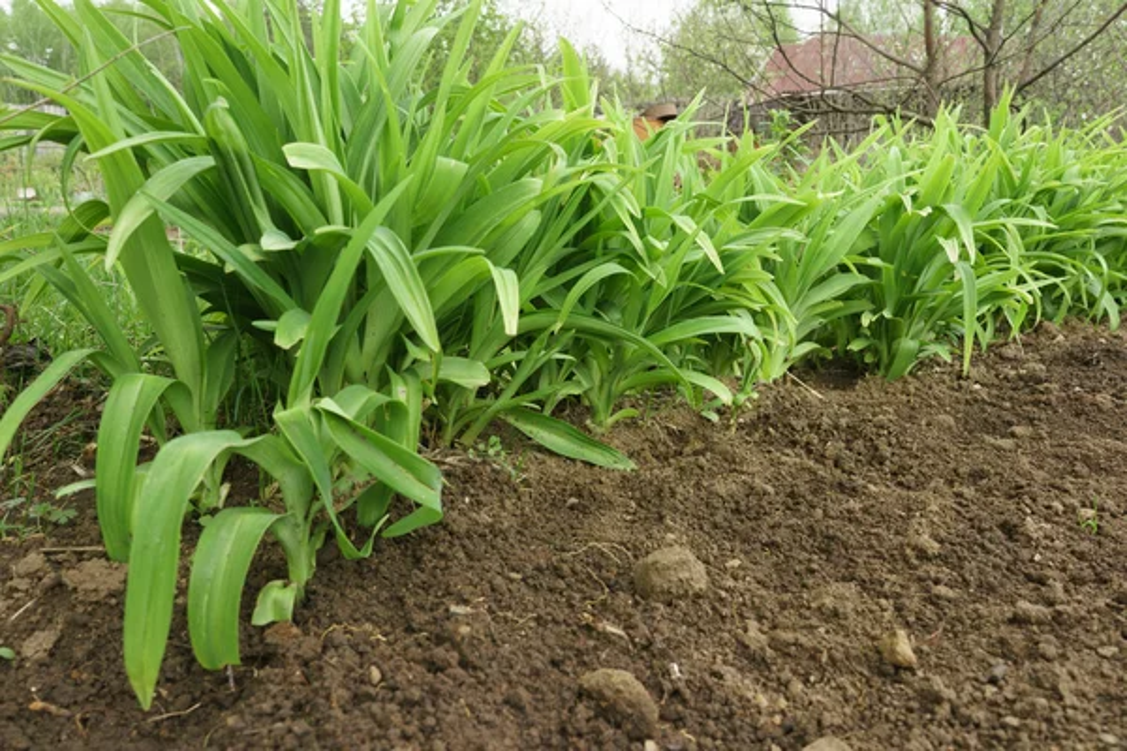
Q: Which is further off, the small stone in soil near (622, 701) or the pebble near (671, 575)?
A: pebble
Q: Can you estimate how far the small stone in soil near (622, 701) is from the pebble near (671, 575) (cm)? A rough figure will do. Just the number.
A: 13
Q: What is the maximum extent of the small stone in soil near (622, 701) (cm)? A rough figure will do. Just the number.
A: 5
